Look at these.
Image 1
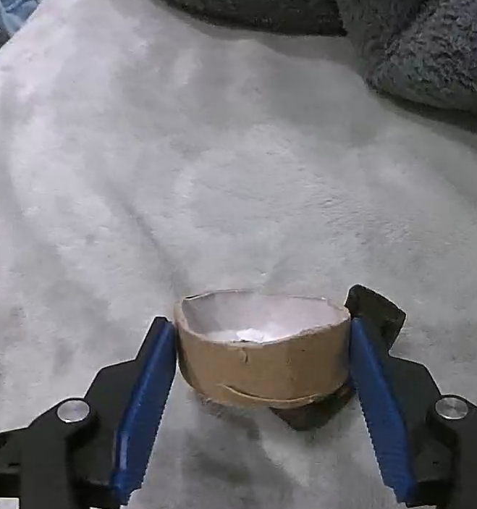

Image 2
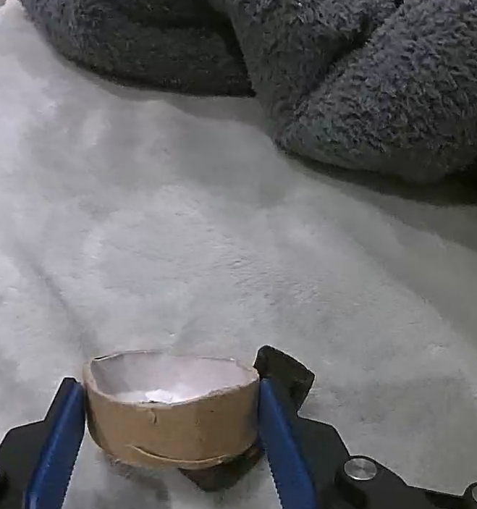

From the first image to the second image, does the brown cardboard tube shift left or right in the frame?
left
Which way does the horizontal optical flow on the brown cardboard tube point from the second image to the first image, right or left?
right
